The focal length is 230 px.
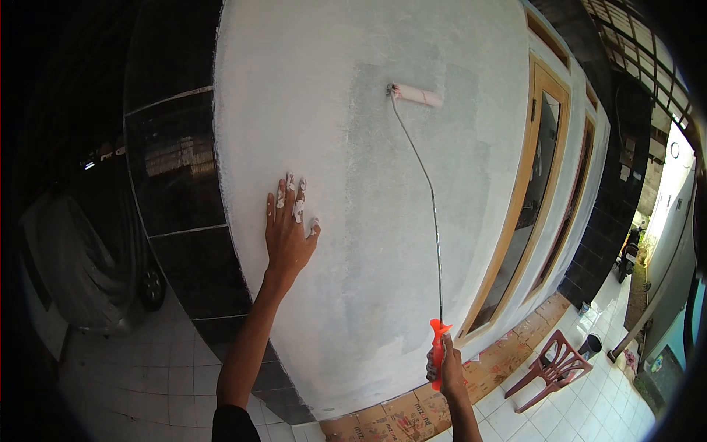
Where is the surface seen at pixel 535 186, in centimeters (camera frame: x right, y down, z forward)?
(71.1, -16.5, 74.5)

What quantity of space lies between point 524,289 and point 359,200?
1.491 m

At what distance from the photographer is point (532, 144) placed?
61.8 cm

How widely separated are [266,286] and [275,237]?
8.6cm

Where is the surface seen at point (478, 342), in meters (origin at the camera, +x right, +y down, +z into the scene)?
(0.855, 0.879, 1.397)

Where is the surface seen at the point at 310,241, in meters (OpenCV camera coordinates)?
(-0.098, 0.028, 0.395)

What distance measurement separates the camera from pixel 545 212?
896 mm

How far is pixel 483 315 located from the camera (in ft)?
5.974

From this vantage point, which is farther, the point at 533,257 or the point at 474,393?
the point at 474,393

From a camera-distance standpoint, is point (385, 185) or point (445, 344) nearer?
point (445, 344)

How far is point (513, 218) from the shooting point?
753mm

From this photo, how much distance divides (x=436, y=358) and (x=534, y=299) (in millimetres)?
2086

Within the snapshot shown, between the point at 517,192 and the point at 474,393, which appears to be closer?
the point at 517,192

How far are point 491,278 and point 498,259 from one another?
0.107 metres

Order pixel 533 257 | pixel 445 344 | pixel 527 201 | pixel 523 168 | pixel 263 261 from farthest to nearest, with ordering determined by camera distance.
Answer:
1. pixel 533 257
2. pixel 527 201
3. pixel 523 168
4. pixel 263 261
5. pixel 445 344

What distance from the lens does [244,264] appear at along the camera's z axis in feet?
1.376

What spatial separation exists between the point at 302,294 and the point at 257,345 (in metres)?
0.206

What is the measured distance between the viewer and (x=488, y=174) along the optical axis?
58.2 centimetres

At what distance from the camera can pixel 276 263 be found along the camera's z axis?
35.6 cm

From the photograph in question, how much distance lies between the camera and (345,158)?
0.406 meters

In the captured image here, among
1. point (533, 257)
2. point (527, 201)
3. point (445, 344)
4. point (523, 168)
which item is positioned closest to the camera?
point (445, 344)

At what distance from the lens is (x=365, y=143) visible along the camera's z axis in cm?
40.7

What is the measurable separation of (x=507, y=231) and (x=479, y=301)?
0.391 meters
